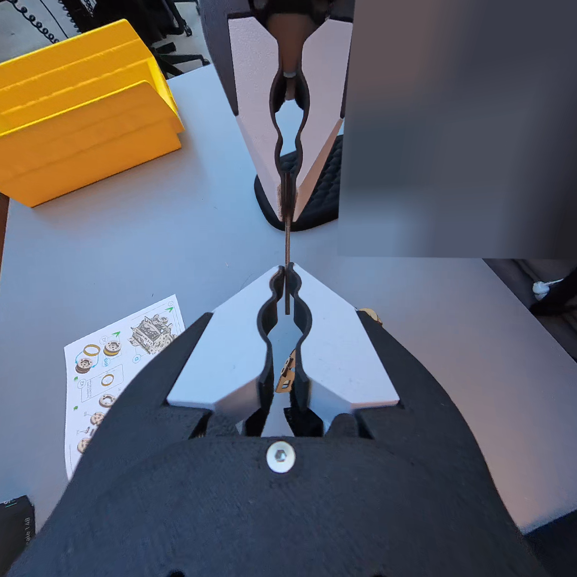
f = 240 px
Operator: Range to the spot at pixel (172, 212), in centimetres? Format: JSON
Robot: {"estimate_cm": 35.5}
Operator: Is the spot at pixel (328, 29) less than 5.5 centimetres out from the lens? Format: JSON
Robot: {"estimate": false}
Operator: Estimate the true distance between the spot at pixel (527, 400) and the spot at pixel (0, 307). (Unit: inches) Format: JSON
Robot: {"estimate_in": 24.0}
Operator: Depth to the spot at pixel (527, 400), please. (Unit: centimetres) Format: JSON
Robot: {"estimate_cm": 21.4}
